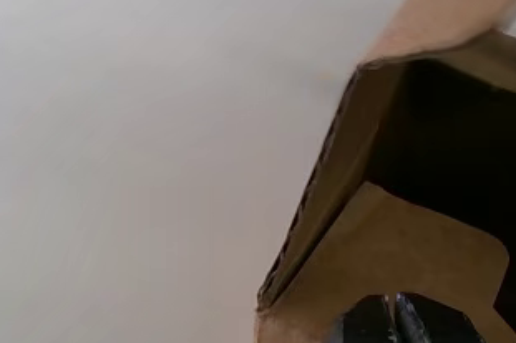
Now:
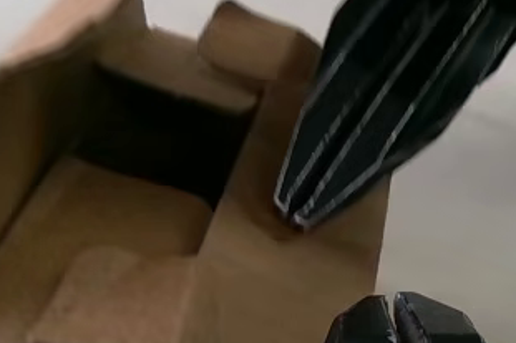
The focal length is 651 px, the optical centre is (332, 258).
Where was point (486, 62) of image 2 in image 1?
moved
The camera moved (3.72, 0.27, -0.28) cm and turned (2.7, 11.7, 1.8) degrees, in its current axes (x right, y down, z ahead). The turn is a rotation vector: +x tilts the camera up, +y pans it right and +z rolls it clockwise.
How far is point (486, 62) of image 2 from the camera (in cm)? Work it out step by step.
Match in image 1: it moved, so can't triangulate
Depth: about 13.2 cm
